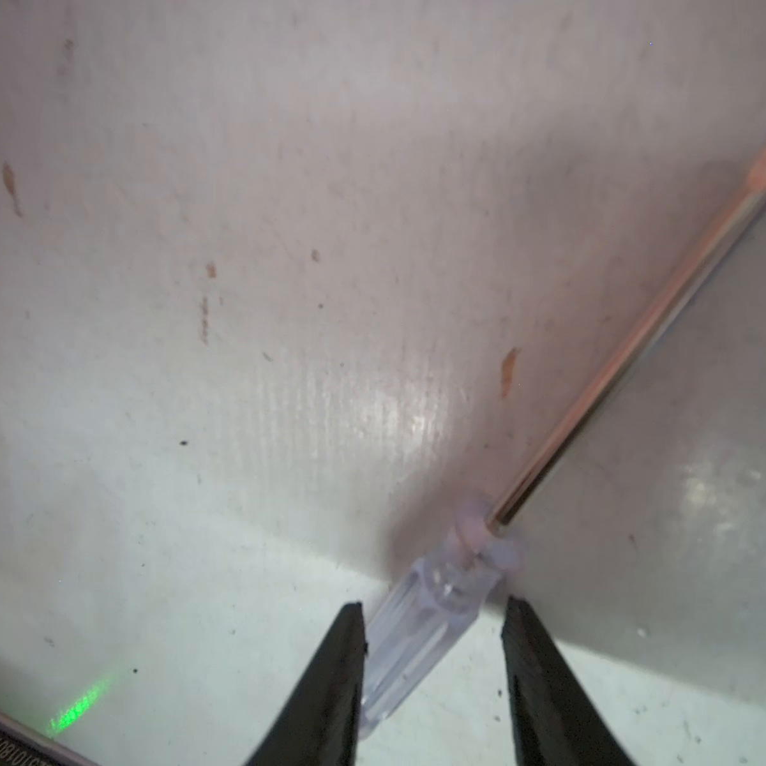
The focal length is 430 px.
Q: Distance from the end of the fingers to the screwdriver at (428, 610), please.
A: 0.005 m.
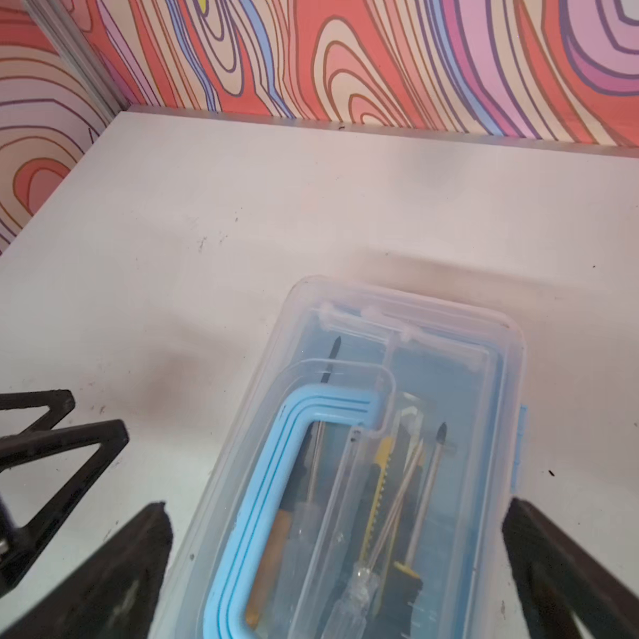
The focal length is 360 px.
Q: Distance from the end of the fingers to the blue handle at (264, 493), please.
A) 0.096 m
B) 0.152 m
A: A
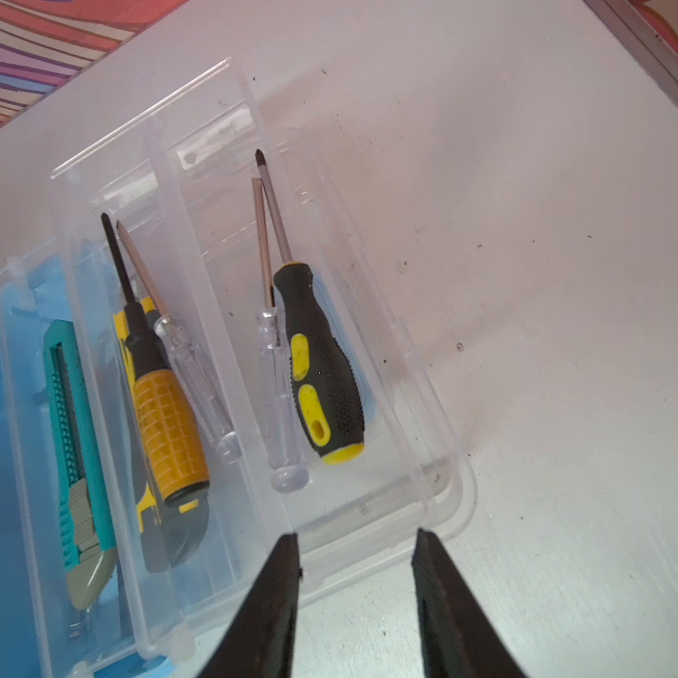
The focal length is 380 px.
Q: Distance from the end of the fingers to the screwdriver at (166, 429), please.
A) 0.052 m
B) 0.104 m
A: B
